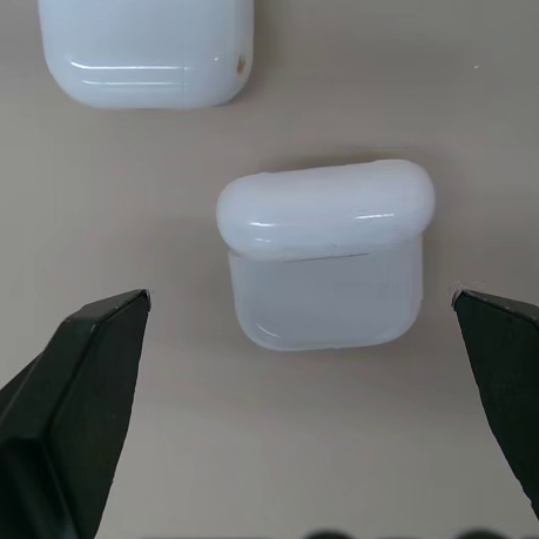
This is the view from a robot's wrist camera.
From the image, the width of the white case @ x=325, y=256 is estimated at 5.0 centimetres.
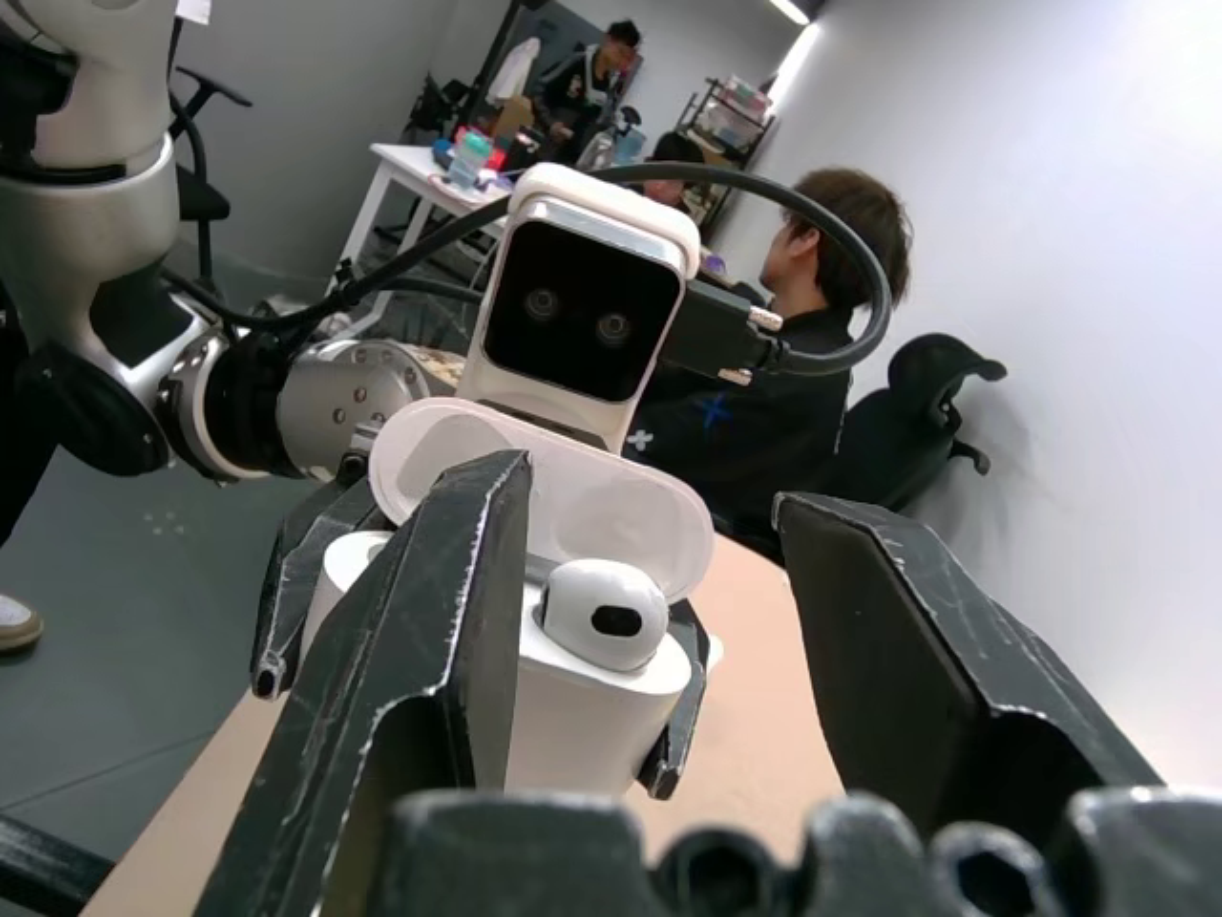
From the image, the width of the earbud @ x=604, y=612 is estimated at 1.8 centimetres.
